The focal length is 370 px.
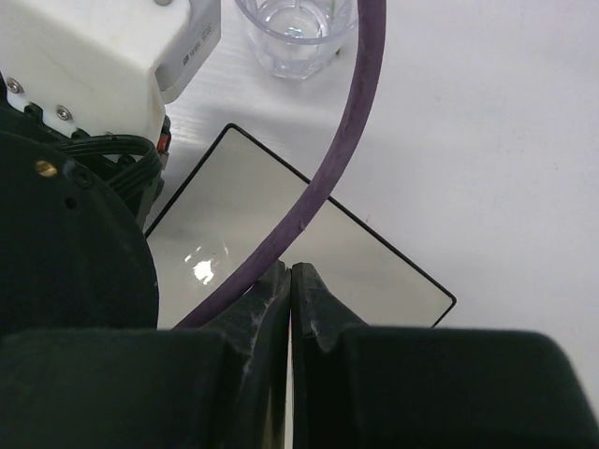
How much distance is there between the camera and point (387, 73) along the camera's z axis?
0.287 metres

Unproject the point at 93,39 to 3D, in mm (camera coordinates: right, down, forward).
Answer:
(-59, -52, 105)

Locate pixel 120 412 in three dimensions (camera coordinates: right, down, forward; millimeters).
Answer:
(-14, 15, 29)

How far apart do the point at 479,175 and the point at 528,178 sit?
43mm

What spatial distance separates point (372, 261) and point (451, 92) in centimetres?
15.0

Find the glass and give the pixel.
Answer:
(295, 33)

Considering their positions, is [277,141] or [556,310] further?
[556,310]

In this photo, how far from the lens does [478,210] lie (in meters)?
0.300

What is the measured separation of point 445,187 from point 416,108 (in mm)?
67

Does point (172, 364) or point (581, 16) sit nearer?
point (172, 364)

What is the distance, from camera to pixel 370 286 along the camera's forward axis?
29.3 cm

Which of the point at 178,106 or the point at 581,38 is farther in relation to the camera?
the point at 581,38

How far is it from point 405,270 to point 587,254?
16.3cm

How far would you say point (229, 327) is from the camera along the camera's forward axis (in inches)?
3.16

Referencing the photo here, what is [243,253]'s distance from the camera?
28.2 cm

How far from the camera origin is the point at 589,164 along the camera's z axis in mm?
307

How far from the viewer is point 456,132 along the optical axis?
0.966 ft

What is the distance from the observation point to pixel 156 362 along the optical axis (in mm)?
32
